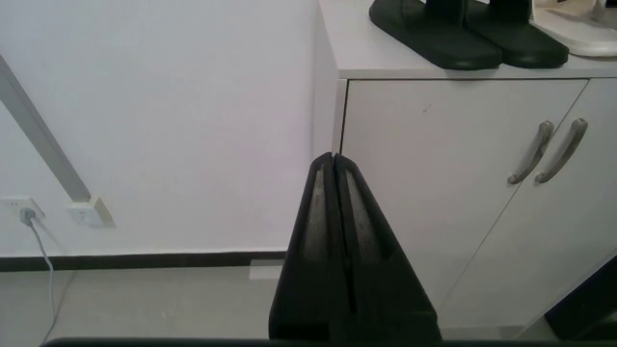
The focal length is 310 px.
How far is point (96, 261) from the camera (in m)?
0.966
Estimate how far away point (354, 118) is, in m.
0.340
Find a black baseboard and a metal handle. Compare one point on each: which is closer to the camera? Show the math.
Black baseboard: pixel (236, 258), depth: about 99.3 cm
Metal handle: pixel (579, 124), depth: about 36.6 cm
Compare the depths: 36.6 < 99.3
Answer: metal handle
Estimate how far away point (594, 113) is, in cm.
36.5
